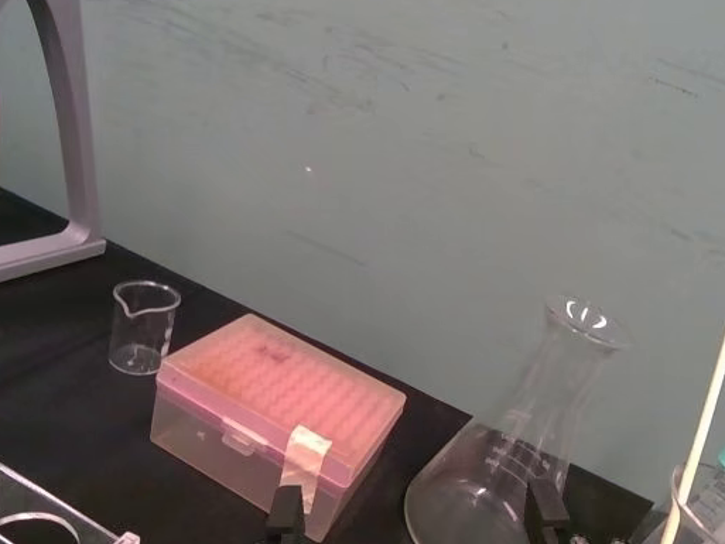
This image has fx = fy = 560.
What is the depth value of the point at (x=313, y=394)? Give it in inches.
12 inches
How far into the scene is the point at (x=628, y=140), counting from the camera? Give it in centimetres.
57 centimetres
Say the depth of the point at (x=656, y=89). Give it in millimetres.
547 millimetres
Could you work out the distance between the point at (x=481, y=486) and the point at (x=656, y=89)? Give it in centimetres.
46 centimetres
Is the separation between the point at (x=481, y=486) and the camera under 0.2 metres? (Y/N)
N
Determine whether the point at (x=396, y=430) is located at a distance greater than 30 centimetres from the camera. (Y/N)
Y
